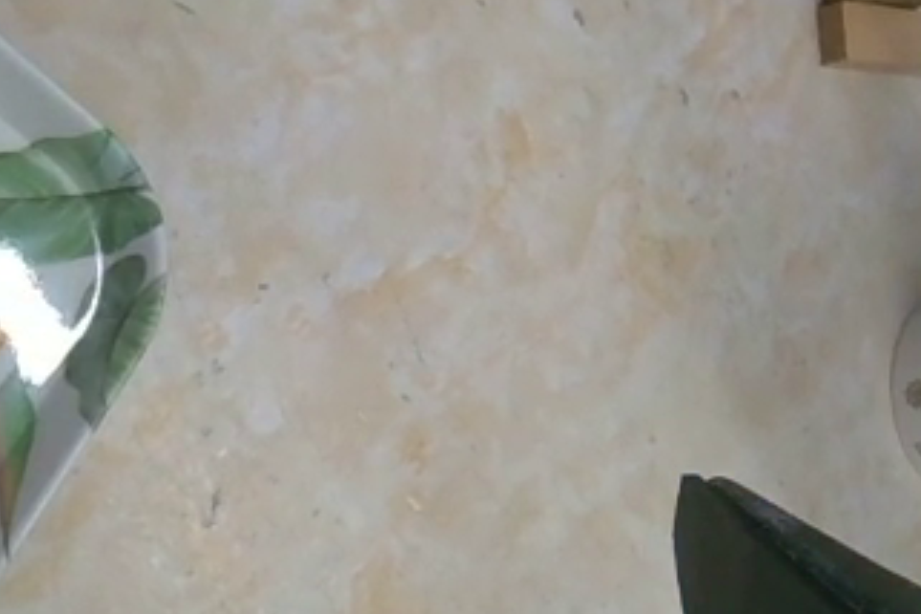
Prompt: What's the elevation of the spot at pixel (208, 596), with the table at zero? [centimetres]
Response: 0.0 cm

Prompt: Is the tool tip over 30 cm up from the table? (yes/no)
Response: No

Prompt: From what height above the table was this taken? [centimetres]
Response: 32.4 cm

